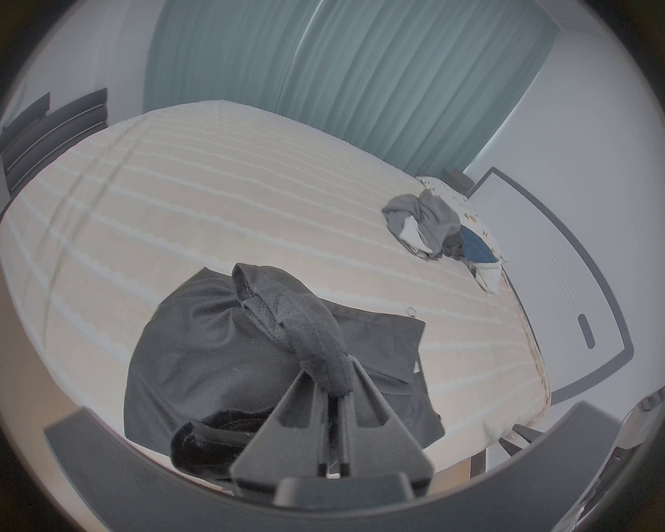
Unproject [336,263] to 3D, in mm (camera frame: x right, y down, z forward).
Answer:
(9, -6, 320)

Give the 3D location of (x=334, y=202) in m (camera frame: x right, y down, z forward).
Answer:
(0.006, -0.165, 0.448)

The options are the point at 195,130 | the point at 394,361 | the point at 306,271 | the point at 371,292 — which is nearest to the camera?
the point at 394,361

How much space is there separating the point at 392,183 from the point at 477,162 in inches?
46.99

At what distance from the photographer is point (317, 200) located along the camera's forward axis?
0.423 m

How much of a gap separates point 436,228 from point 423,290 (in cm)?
16.8

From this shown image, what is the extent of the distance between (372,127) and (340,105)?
12.03 inches

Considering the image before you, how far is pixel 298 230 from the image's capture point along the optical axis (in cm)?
33.0

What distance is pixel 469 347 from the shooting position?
331 millimetres

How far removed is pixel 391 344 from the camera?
245 millimetres

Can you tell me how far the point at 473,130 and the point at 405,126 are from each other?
2.066 feet

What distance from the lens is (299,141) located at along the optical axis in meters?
0.685

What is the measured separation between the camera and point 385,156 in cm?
137.1

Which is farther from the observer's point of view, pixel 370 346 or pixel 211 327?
pixel 370 346

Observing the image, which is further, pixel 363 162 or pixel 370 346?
pixel 363 162

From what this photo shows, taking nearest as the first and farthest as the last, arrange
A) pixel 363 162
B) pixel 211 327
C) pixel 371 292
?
pixel 211 327, pixel 371 292, pixel 363 162

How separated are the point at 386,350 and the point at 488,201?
55.53 inches

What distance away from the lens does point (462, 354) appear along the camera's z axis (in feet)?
1.011

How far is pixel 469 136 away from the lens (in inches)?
42.94

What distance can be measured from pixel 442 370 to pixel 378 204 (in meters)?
0.491

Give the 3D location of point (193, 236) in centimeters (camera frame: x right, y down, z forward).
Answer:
(-20.9, -4.5, 23.0)

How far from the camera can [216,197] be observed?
0.295 meters
